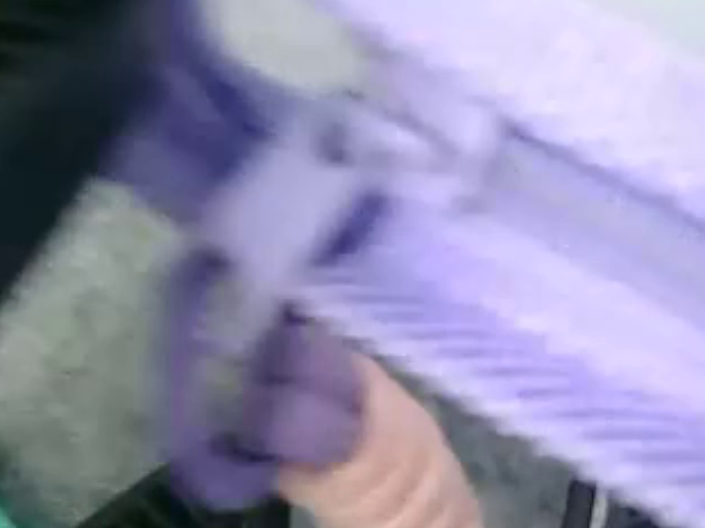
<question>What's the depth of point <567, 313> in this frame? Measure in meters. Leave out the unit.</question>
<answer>0.080</answer>
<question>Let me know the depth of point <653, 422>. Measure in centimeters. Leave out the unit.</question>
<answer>7.8</answer>
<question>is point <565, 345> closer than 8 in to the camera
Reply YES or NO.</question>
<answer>YES</answer>
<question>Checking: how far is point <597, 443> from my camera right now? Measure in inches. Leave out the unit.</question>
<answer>3.1</answer>
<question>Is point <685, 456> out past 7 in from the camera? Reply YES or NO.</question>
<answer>NO</answer>
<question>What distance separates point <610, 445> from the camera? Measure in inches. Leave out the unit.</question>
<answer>3.1</answer>
